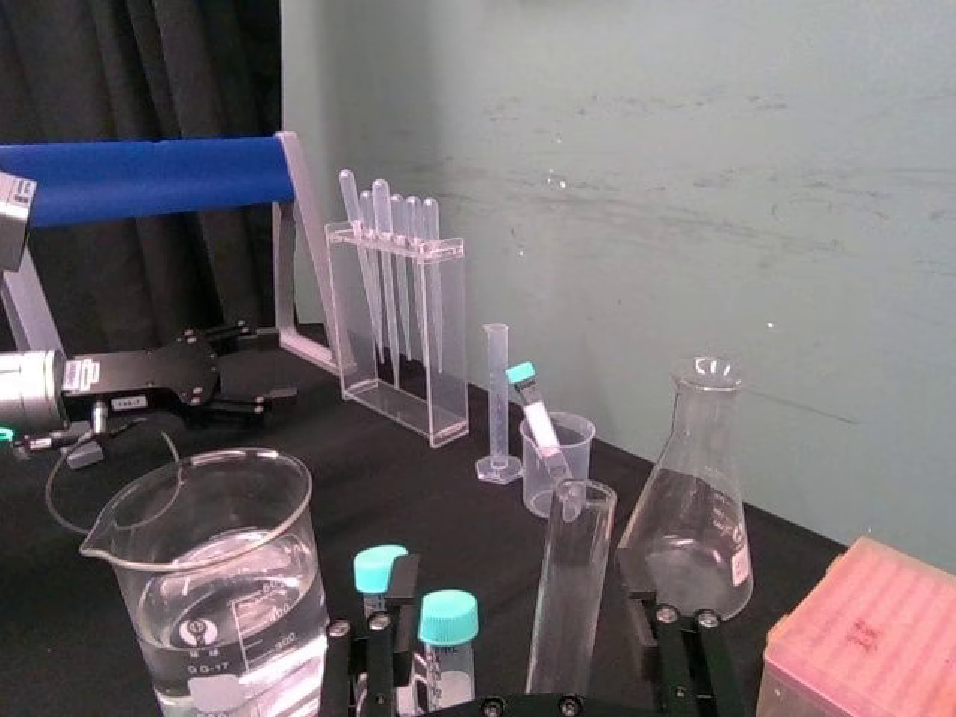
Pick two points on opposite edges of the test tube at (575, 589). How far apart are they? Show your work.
Physical span ≈ 1.8 cm
Edge pixels: (539, 584), (603, 593)
Span in pixels = √((603 - 539)² + (593 - 584)²) = 65 px
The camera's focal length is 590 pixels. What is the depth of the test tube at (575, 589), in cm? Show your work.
Distance from the camera = focal length · physical span / span in pixels = 590 · 1.8 / 65 = 16.3 cm
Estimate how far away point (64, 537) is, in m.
0.441
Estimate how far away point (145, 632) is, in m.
0.253
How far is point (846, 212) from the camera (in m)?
0.580
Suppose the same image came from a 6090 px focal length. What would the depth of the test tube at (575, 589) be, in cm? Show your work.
Distance from the camera = focal length · physical span / span in pixels = 6090 · 1.8 / 65 = 168.6 cm
